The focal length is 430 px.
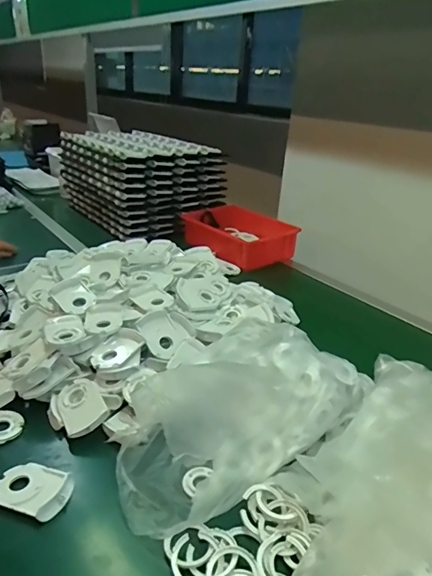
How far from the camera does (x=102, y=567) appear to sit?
0.414 metres

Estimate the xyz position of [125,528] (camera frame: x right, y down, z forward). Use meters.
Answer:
(-0.096, 0.253, 0.452)

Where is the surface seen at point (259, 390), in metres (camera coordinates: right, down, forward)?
(0.055, 0.132, 0.550)

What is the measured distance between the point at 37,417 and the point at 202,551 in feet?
0.961

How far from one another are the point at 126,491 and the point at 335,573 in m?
0.230

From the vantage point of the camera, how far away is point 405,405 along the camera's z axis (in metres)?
0.534

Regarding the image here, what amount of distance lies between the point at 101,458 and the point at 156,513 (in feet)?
0.384

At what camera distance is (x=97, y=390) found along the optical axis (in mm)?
592

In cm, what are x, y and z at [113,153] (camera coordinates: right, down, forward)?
(-28.2, -37.1, 118.7)

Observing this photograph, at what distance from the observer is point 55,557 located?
42.4cm

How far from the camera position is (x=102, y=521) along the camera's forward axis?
1.508ft

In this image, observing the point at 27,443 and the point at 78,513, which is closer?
the point at 78,513

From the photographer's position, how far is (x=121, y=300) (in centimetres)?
74.8

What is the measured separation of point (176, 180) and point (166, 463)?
947 mm

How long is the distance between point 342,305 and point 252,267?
27.7 centimetres

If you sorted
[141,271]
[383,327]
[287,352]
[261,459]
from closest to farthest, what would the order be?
[261,459]
[287,352]
[141,271]
[383,327]

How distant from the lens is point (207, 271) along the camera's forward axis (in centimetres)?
91.8

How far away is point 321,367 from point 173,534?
287mm

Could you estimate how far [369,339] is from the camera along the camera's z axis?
3.836 feet

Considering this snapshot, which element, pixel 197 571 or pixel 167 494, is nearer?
pixel 197 571

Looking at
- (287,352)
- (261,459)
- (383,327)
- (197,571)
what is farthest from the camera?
(383,327)

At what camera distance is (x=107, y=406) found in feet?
1.937
